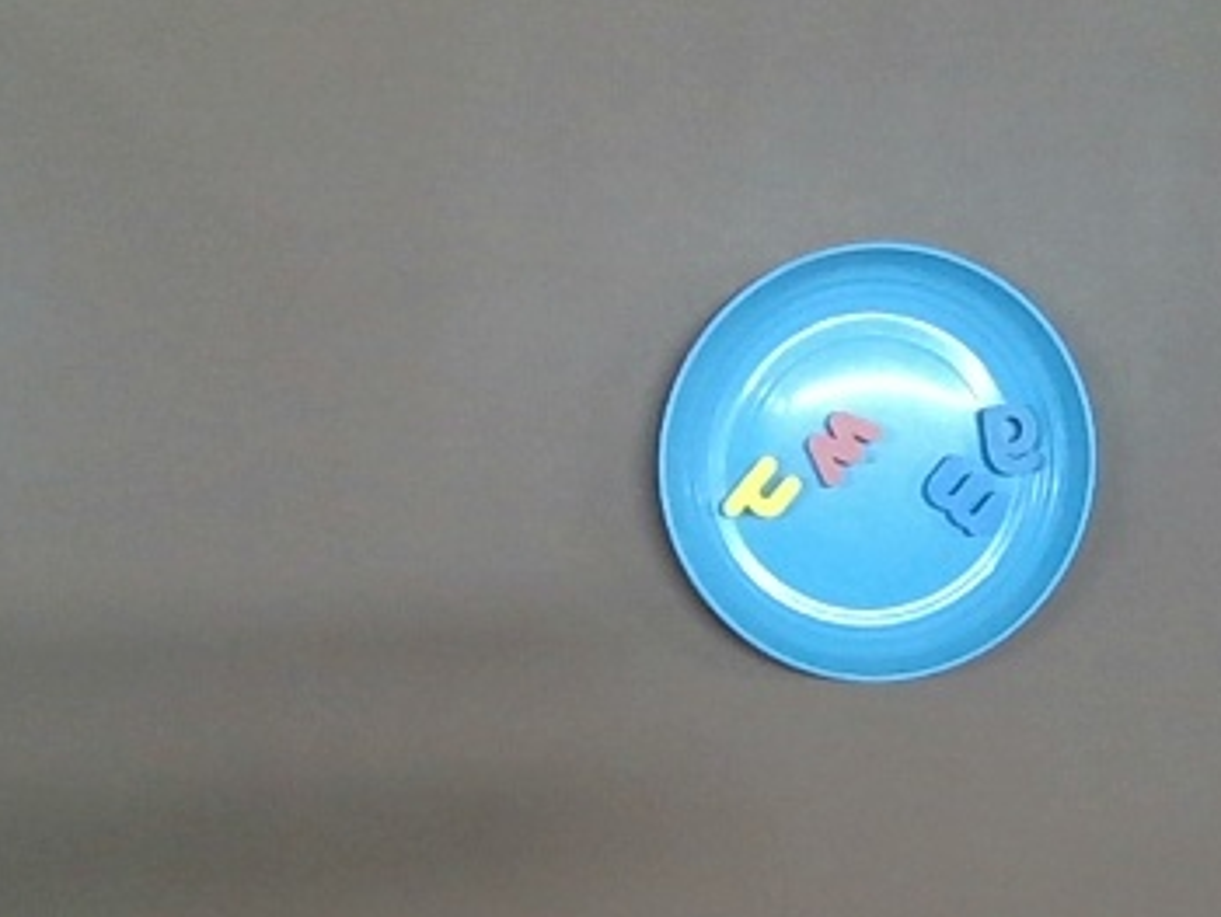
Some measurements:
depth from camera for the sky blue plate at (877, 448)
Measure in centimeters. roughly 62 cm
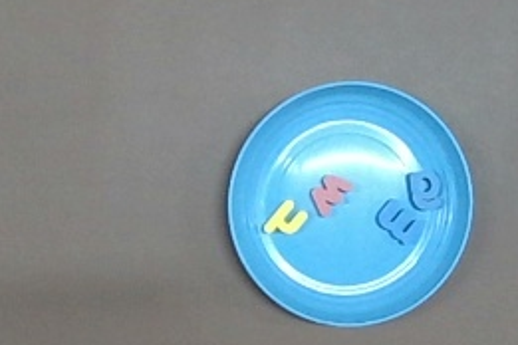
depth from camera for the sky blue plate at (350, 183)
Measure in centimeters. roughly 63 cm
